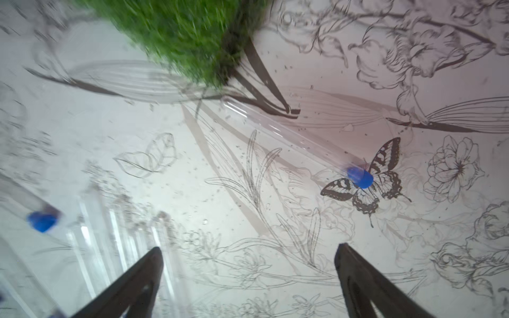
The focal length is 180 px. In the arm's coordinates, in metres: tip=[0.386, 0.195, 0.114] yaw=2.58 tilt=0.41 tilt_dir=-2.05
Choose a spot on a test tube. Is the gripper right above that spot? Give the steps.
Test tube: at (347, 163)
Where the gripper would land: (254, 202)
Error right in the image ≈ 0.094 m
Error up in the image ≈ 0.039 m
Image right, in the arm's axes = (cos(yaw), sin(yaw)) = (cos(2.58), sin(2.58)) = (-0.846, 0.533)
Image up, in the arm's axes = (-sin(yaw), cos(yaw)) = (-0.533, -0.846)
Move = error right · image right + error up · image up = 0.094 · (-0.846, 0.533) + 0.039 · (-0.533, -0.846) = (-0.100, 0.017) m
Goal = tip + move = (0.386, 0.195) + (-0.100, 0.017) = (0.286, 0.212) m
Distance to move = √((-0.100)² + 0.017²) = 0.101 m
Lined up (within 0.02 m)? 0.101 ≥ 0.02, so no
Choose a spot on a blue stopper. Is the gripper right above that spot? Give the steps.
Blue stopper: at (359, 176)
Where the gripper would land: (254, 202)
Error right in the image ≈ 0.100 m
Error up in the image ≈ 0.029 m
Image right, in the arm's axes = (cos(yaw), sin(yaw)) = (cos(2.58), sin(2.58)) = (-0.846, 0.533)
Image up, in the arm's axes = (-sin(yaw), cos(yaw)) = (-0.533, -0.846)
Move = error right · image right + error up · image up = 0.100 · (-0.846, 0.533) + 0.029 · (-0.533, -0.846) = (-0.100, 0.029) m
Goal = tip + move = (0.386, 0.195) + (-0.100, 0.029) = (0.286, 0.224) m
Distance to move = √((-0.100)² + 0.029²) = 0.104 m
Lined up (within 0.02 m)? 0.104 ≥ 0.02, so no
